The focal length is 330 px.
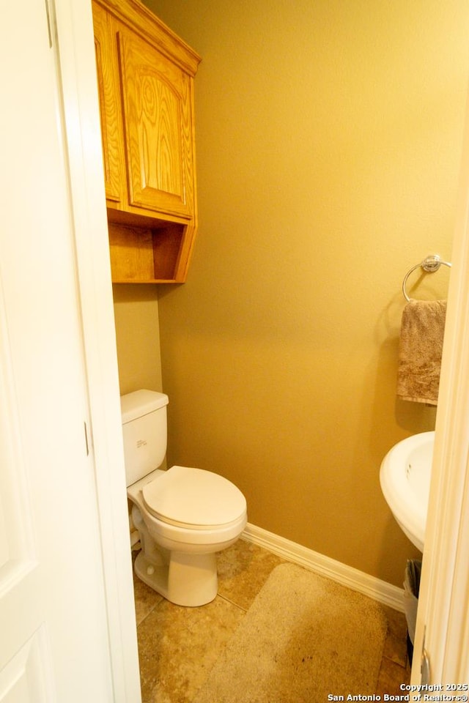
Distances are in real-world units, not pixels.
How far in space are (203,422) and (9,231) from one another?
4.93ft

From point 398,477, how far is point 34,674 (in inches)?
31.2

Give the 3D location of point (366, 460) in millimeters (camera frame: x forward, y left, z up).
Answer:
(1408, -565, -471)

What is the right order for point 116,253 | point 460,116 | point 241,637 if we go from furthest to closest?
point 116,253, point 241,637, point 460,116

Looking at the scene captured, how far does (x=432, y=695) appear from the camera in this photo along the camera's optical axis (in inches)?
15.4

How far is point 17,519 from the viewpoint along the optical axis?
20.9 inches

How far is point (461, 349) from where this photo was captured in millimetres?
338

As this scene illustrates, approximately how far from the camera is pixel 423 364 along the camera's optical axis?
113 cm

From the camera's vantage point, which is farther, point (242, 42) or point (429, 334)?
point (242, 42)

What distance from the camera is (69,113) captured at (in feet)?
1.95

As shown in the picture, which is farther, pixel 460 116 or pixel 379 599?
pixel 379 599

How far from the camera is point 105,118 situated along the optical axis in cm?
118

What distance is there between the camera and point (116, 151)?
1.23 meters

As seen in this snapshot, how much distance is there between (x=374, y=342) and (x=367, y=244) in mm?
382

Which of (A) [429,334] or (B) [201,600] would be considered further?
(B) [201,600]

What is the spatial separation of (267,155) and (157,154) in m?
0.47

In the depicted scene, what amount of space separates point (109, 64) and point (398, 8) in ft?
3.29

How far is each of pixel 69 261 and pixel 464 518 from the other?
70 centimetres

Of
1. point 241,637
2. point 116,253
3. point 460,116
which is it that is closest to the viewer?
point 460,116

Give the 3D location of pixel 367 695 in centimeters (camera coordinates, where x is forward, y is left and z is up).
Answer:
(111, -45, -117)

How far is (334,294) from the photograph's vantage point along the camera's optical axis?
1373 millimetres

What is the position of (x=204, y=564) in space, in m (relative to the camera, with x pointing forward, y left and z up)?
(1.43, 0.13, -0.93)

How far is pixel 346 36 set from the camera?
3.89 feet
